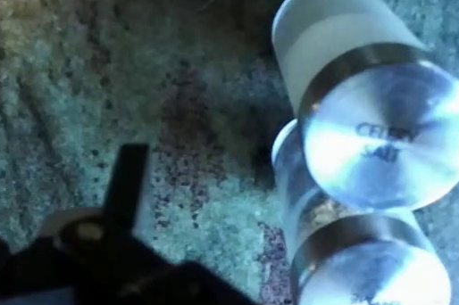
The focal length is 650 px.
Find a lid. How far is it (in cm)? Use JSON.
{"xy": [390, 114], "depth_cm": 16.5}
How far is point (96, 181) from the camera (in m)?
0.282
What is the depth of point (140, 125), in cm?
27.0
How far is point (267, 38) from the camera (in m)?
0.254
